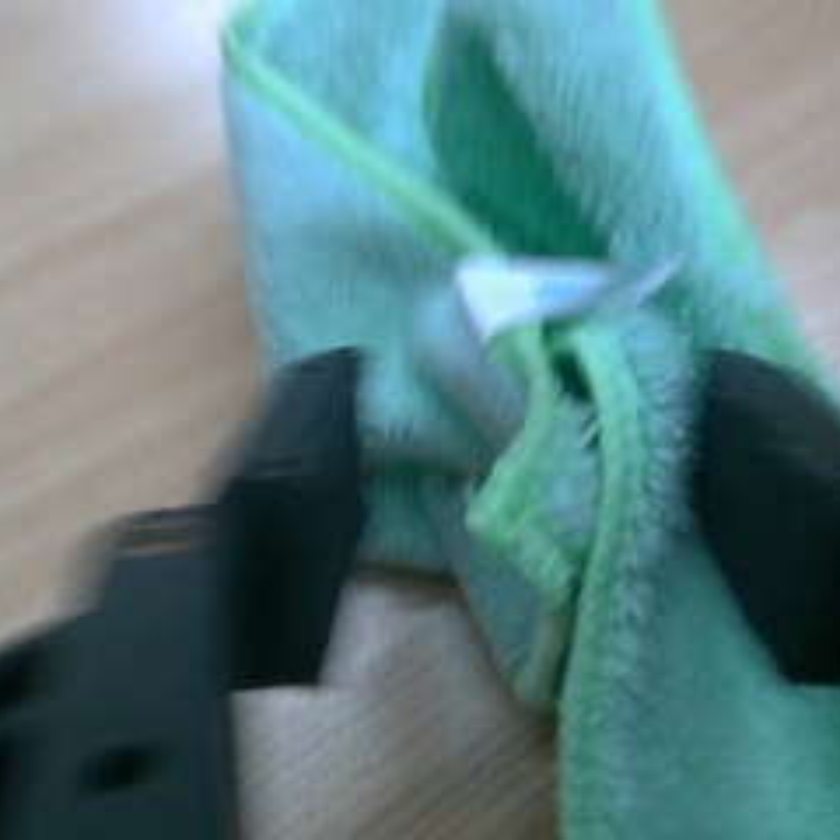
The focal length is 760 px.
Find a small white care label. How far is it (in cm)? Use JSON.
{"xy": [523, 288], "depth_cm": 11.0}
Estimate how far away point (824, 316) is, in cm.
17.6
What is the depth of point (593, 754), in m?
0.096
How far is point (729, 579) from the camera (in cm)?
9.3
